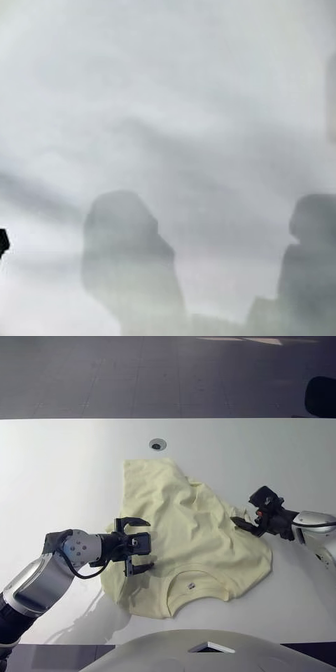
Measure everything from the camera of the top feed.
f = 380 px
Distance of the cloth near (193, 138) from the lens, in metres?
Approx. 0.108 metres.
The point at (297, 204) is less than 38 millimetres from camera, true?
No.
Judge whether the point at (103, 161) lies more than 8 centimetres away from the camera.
Yes.
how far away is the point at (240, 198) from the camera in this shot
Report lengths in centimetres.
Approx. 9.9 centimetres.
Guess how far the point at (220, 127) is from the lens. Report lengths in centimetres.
Approx. 10.5 centimetres.
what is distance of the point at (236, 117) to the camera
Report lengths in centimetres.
Approx. 10.4 centimetres.
